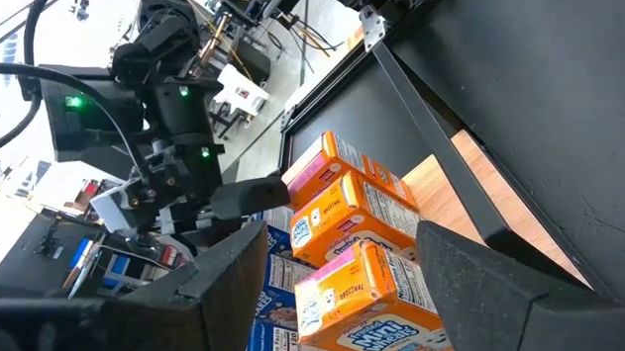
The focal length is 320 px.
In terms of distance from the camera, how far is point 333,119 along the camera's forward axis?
0.66m

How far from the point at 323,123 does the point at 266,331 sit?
492mm

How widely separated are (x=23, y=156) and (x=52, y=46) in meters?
1.52

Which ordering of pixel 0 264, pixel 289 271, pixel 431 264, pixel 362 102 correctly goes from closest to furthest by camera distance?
pixel 431 264
pixel 289 271
pixel 362 102
pixel 0 264

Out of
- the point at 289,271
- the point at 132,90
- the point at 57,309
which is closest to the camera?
the point at 57,309

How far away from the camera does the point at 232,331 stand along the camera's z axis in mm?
72

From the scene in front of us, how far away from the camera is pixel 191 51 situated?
0.30 meters

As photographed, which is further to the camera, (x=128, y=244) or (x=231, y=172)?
(x=231, y=172)

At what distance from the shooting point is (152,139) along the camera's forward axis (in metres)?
0.29

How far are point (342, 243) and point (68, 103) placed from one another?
23.2 cm

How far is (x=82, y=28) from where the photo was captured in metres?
4.47

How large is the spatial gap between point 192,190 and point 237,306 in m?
0.23

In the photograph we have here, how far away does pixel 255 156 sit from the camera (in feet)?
11.75

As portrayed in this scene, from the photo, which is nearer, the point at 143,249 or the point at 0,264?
the point at 0,264

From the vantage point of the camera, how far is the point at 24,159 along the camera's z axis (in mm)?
4177

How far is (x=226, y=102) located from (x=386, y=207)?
13.841ft

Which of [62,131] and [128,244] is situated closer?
[62,131]

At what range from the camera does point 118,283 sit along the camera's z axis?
3233 mm

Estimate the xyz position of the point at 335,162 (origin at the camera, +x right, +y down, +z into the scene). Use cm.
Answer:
(2.0, -1.1, 27.8)

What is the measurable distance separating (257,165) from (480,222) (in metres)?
3.37

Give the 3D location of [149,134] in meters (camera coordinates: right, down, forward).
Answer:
(-0.145, -0.036, 0.284)

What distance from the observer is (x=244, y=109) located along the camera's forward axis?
4148 mm

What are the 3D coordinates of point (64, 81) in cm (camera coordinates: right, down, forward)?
(-18.0, -6.8, 23.2)
